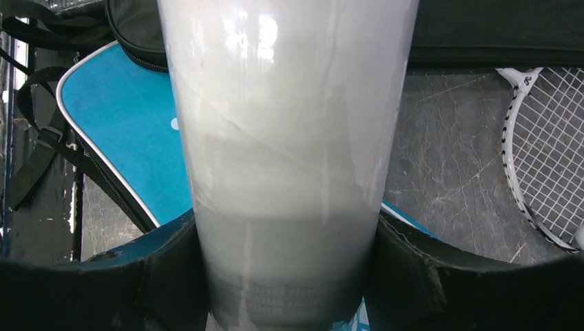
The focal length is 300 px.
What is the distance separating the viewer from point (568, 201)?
269mm

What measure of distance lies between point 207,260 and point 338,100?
0.216ft

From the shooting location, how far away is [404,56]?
2.75 inches

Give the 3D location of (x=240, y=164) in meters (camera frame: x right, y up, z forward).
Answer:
(-0.012, 0.000, 0.069)

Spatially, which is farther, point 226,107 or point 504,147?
point 504,147

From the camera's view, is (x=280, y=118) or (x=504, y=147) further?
(x=504, y=147)

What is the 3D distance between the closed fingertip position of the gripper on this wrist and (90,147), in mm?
176

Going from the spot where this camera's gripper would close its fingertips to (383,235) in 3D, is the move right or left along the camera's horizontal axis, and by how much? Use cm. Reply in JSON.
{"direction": "right", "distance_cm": 3.2}

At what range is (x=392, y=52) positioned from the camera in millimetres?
65

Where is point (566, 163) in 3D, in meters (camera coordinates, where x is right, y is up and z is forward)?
(0.253, 0.003, 0.271)

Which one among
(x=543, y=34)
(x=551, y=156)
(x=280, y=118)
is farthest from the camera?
(x=551, y=156)

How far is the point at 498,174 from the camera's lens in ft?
0.909

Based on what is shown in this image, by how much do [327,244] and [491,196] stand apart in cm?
26.5

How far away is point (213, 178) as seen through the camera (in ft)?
0.242

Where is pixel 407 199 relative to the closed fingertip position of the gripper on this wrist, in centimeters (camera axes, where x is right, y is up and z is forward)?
(11.0, -1.4, 12.6)

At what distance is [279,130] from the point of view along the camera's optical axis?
6.4 cm

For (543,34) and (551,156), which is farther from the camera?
(551,156)

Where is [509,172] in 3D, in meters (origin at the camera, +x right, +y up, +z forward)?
(0.190, -0.005, 0.256)

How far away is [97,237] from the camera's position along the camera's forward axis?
0.271 meters

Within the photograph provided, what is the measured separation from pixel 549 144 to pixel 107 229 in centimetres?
41.4

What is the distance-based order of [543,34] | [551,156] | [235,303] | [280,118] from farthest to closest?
1. [551,156]
2. [543,34]
3. [235,303]
4. [280,118]

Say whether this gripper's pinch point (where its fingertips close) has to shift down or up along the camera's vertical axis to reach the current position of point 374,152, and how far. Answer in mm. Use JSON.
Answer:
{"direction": "up", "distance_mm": 20}

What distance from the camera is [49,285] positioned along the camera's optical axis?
0.045 metres

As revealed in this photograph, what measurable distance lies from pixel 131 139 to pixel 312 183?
8.41 inches

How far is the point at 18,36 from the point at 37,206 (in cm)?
14.6

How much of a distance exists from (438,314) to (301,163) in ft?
0.142

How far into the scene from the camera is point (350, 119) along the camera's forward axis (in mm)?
66
